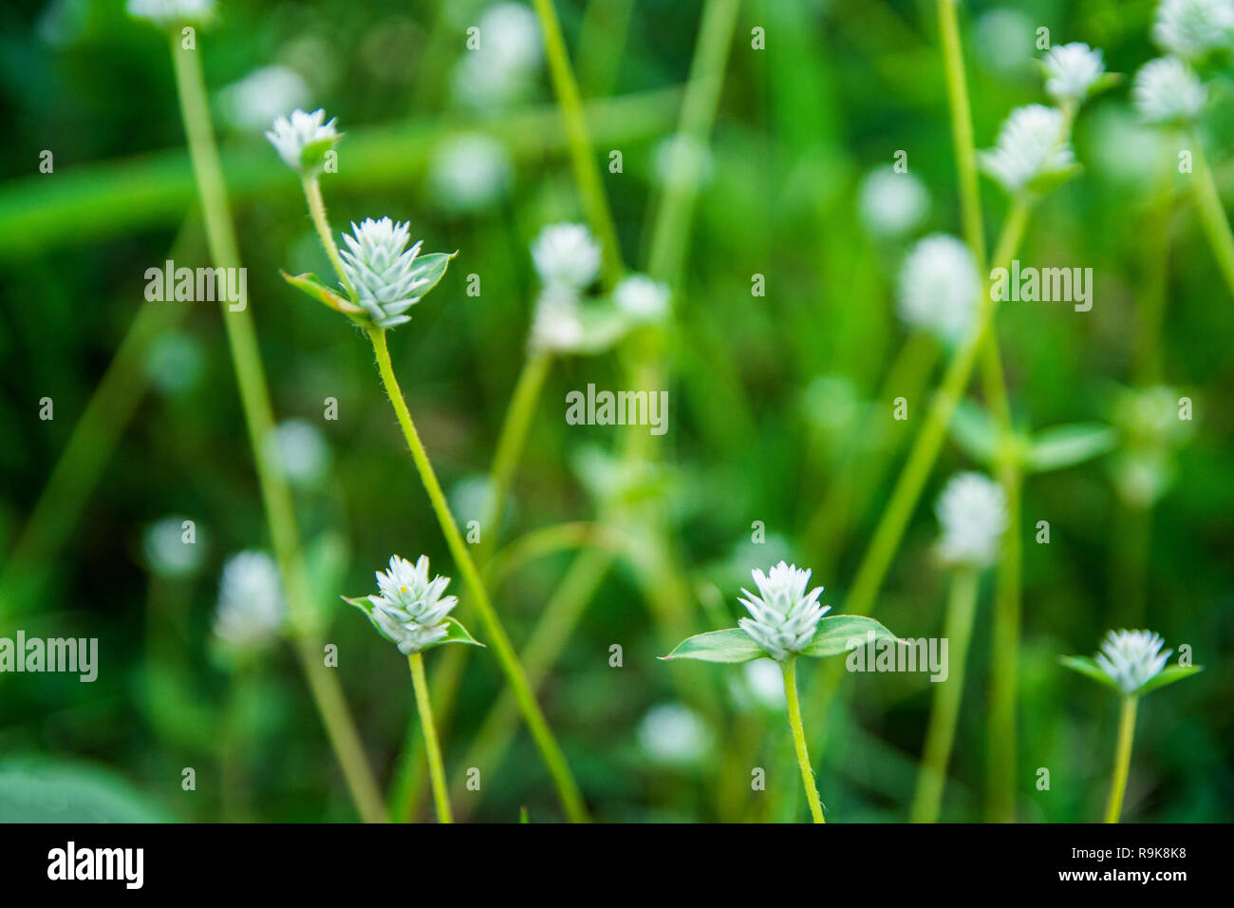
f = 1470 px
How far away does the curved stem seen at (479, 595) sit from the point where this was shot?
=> 22.7 cm
